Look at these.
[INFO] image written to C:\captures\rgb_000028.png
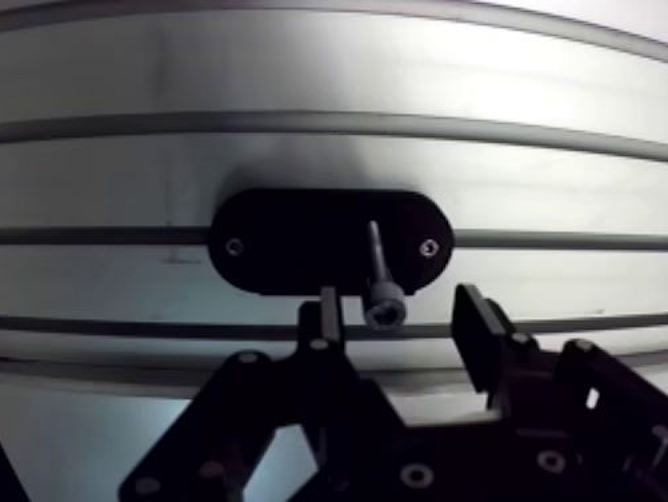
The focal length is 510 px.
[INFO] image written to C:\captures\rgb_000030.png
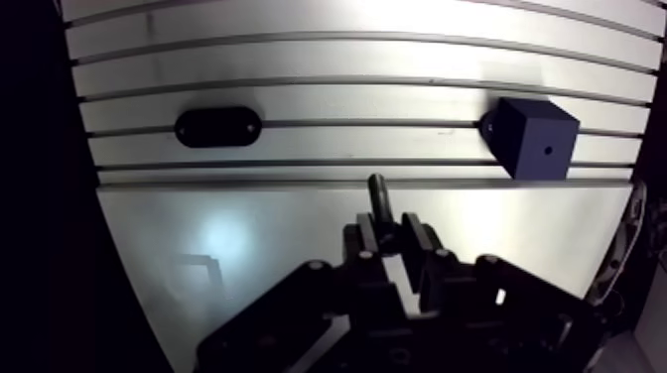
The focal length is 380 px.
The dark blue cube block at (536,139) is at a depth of 35 cm.
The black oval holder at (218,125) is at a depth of 41 cm.
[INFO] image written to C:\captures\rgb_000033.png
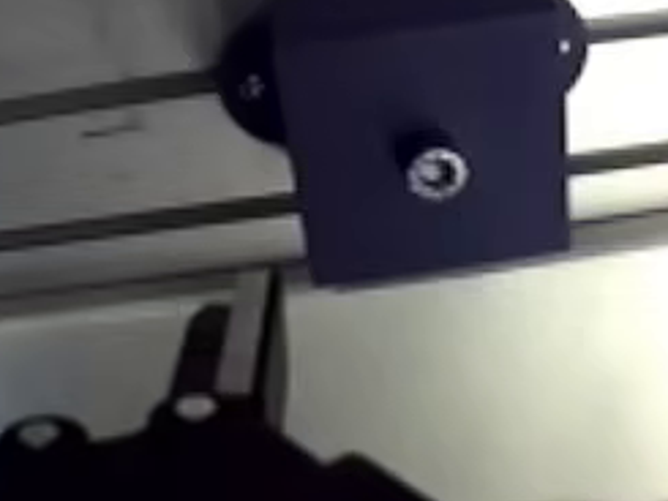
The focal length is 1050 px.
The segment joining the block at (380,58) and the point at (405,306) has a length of 14 cm.
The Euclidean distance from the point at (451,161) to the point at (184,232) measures 13 cm.
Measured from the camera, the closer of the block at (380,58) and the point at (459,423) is the block at (380,58).
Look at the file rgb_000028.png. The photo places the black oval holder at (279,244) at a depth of 21 cm.
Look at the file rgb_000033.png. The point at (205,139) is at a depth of 35 cm.
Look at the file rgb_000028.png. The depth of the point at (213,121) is 20 cm.
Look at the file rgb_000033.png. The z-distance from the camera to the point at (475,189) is 28 cm.
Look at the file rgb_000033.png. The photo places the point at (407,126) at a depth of 27 cm.
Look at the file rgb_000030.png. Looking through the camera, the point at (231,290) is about 55 cm away.
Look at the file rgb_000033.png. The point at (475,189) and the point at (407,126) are 3 cm apart.
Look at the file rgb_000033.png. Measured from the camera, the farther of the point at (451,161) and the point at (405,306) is the point at (405,306).
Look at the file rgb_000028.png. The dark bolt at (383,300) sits 17 cm from the camera.
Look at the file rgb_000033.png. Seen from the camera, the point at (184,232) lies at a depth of 37 cm.
